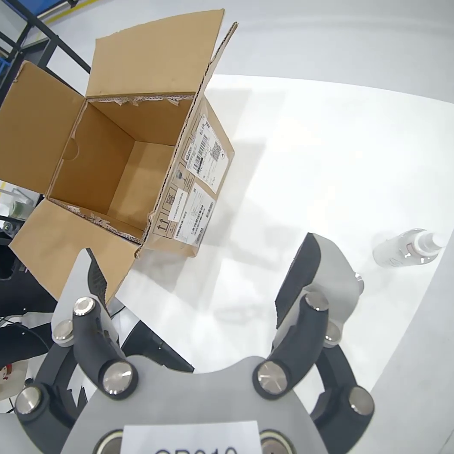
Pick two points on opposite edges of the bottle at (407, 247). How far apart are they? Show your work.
True size ≈ 3.9 cm
Endpoints: (403, 232), (412, 266)
Size in the image = √((412 - 403)² + (266 - 232)²) = 35 px
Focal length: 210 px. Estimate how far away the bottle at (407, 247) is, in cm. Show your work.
Distance = focal length × true size / size in the image = 210 × 3.9 / 35 = 23.4 cm
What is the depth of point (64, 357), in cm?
7.8
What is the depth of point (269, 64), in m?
1.172
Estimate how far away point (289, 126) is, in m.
0.393
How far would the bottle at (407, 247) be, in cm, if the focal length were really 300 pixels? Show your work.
Distance = focal length × true size / size in the image = 300 × 3.9 / 35 = 33.4 cm
